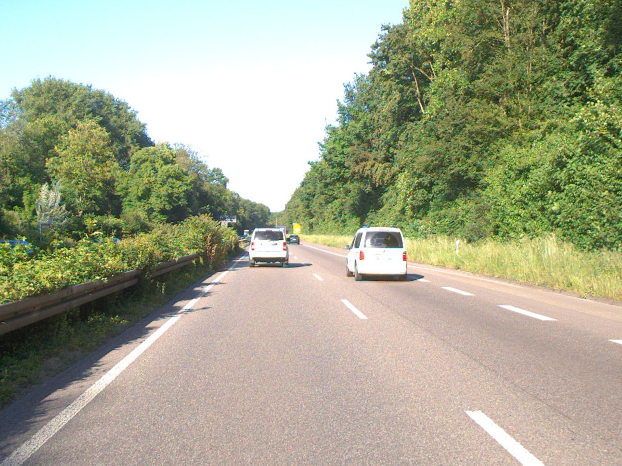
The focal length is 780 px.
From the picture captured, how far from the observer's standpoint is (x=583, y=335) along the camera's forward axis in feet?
40.8

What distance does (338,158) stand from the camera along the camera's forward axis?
79970mm

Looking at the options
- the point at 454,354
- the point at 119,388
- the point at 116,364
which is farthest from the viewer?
the point at 454,354

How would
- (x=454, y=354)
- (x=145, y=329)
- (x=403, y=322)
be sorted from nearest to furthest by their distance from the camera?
(x=454, y=354) → (x=145, y=329) → (x=403, y=322)

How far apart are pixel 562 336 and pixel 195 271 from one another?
15526mm

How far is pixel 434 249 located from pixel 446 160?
21.2ft

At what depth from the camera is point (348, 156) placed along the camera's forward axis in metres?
79.5

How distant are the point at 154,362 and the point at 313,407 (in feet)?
9.50

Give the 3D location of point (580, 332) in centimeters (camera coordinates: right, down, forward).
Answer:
(440, 155, 1283)

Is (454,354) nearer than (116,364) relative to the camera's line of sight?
No

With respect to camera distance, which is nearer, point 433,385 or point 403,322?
point 433,385

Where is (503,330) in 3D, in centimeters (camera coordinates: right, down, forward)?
(319, 154, 1298)

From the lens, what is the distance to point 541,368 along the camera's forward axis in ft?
30.5

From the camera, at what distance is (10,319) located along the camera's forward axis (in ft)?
27.2

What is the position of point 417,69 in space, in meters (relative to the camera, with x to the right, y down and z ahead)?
(8.67, -12.77, 63.75)

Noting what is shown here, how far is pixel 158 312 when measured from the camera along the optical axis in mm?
14870

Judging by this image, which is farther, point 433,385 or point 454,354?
point 454,354

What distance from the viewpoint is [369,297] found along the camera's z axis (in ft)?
63.4

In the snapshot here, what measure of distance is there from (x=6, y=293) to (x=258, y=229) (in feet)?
86.0

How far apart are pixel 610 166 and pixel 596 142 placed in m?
1.96

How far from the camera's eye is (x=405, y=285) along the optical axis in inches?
943

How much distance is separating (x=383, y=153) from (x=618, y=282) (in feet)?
196

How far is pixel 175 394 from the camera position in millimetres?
7446
